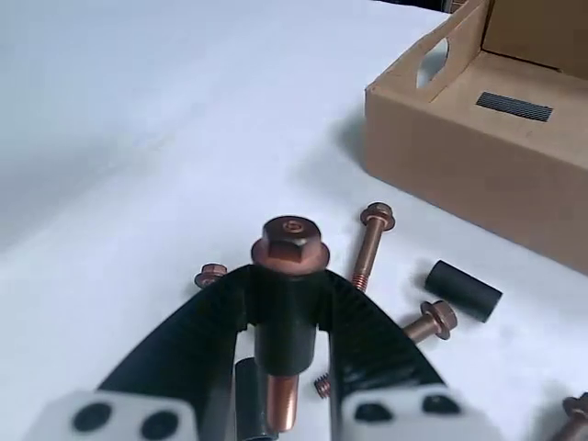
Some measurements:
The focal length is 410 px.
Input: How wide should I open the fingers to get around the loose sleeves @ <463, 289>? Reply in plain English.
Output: The span of the loose sleeves @ <463, 289> from edge to edge is 16 mm.
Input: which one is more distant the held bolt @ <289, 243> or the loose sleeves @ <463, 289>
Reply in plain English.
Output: Of the held bolt @ <289, 243> and the loose sleeves @ <463, 289>, the one farther from the camera is the loose sleeves.
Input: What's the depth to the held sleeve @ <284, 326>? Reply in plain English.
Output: Along the camera's viewing axis, the held sleeve @ <284, 326> is 118 mm out.
